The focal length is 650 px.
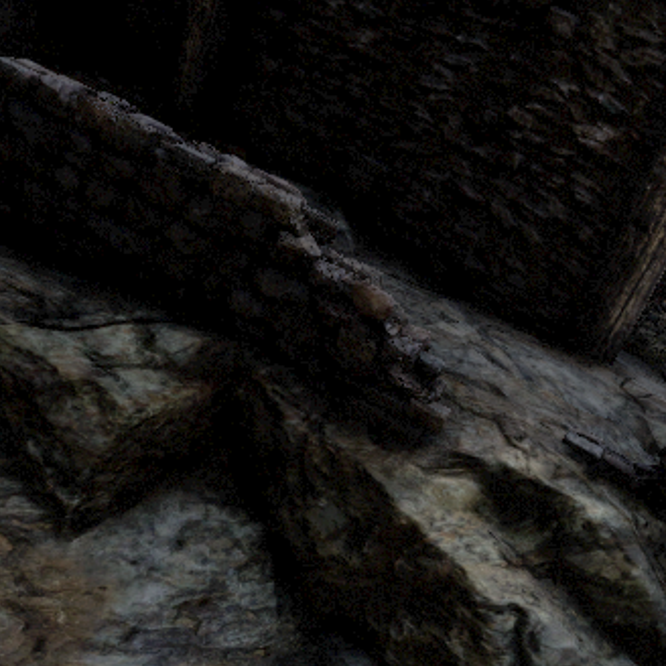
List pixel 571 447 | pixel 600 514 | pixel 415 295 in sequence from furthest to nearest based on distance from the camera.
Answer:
1. pixel 415 295
2. pixel 571 447
3. pixel 600 514

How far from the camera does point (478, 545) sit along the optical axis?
3065mm

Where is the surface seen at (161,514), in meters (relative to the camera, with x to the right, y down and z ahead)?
(-0.84, 0.91, 3.18)

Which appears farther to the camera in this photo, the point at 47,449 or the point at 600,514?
the point at 600,514

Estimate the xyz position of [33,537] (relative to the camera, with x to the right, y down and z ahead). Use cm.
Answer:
(-126, 88, 276)

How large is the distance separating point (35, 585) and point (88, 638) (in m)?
0.31

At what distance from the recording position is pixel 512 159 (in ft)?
18.8

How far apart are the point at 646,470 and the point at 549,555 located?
86 cm

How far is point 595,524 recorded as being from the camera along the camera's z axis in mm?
3272

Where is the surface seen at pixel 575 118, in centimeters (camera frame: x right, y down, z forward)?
(200, -168, 551)

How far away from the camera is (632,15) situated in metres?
5.26

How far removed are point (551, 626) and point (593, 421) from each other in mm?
1770

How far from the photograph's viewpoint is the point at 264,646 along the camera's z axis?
120 inches

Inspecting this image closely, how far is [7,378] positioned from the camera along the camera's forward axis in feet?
9.72

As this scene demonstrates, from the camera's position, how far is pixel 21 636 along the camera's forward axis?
8.17 ft

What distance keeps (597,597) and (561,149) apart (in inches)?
149

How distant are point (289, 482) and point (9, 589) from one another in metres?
1.35

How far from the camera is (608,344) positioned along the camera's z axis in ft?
17.5

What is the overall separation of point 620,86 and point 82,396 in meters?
4.66

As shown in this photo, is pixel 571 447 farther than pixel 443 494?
Yes

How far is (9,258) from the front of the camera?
3.73 meters

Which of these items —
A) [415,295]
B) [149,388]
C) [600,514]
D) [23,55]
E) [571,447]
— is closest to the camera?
[149,388]

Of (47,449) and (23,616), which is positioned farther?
(47,449)
